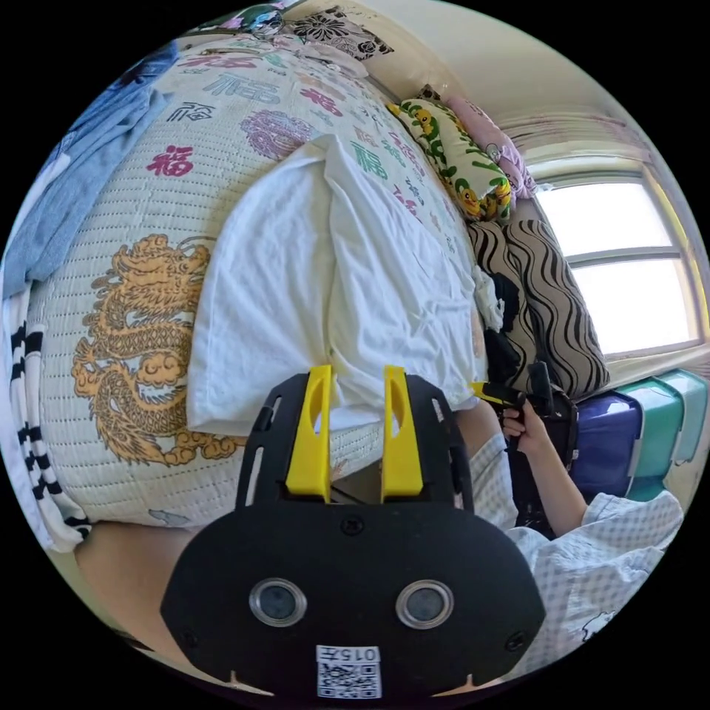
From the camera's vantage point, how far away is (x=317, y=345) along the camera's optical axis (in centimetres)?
18.8

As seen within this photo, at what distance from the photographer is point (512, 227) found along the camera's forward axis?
883 millimetres

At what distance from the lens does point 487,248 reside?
3.099ft

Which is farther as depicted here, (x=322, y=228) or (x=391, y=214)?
(x=391, y=214)

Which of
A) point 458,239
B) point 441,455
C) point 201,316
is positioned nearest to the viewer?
point 441,455

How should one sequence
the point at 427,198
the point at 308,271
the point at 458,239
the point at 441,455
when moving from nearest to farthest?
the point at 441,455 → the point at 308,271 → the point at 427,198 → the point at 458,239

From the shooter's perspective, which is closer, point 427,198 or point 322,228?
point 322,228

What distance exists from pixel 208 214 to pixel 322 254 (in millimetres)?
120

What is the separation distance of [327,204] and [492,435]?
0.569 m

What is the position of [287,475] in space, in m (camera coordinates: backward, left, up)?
(-0.064, 0.025, -0.040)

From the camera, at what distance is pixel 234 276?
0.443 feet

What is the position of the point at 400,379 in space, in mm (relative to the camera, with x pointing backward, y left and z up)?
(-107, -22, -9)

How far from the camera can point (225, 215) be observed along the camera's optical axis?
0.444 ft

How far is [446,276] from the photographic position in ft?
1.372

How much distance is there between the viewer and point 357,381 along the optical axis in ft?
0.694

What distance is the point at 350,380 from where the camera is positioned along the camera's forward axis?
0.205 meters

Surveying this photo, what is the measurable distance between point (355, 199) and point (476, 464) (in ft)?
1.805

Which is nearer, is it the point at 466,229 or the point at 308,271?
the point at 308,271

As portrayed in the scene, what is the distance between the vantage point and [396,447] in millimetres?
73

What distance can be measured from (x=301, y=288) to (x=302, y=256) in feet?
0.116

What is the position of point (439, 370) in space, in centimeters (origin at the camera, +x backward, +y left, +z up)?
(-35.3, -14.4, -1.7)

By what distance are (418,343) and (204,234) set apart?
293mm

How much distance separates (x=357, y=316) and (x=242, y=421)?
143 mm
